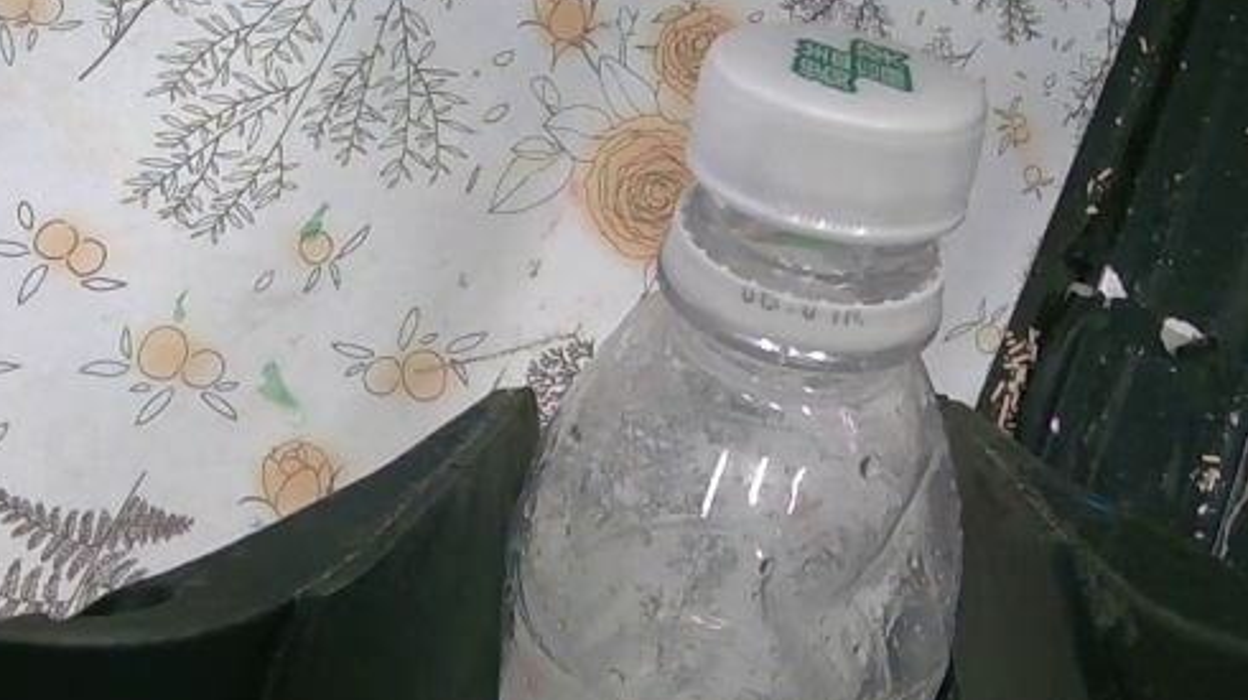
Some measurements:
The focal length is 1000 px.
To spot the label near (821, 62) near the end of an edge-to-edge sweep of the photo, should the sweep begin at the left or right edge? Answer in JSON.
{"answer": "left"}
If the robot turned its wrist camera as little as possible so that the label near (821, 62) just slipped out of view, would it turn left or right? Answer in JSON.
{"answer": "left"}
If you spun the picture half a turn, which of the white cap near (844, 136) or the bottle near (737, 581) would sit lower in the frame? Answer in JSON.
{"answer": "the white cap"}
